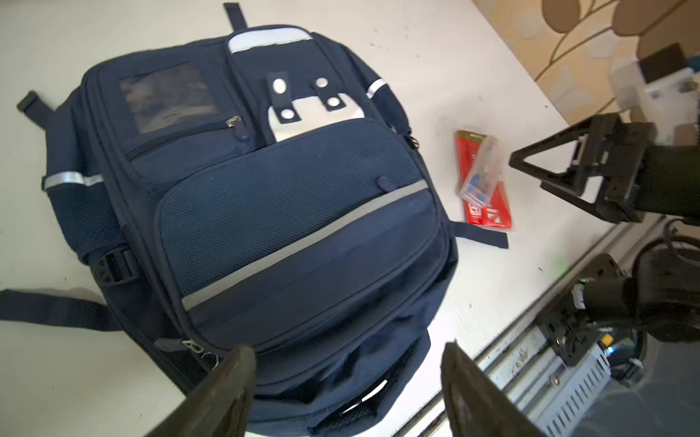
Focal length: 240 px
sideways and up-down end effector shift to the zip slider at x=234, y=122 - left: 11.8 cm / up: 5.7 cm
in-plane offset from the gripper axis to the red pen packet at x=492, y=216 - right: 22.8 cm / down: 8.2 cm
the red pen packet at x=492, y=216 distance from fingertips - 37.1 cm
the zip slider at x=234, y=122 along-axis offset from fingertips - 21.1 cm
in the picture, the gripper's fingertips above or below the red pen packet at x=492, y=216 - below
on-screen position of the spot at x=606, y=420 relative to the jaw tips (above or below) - below
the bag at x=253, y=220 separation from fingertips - 14.9 cm
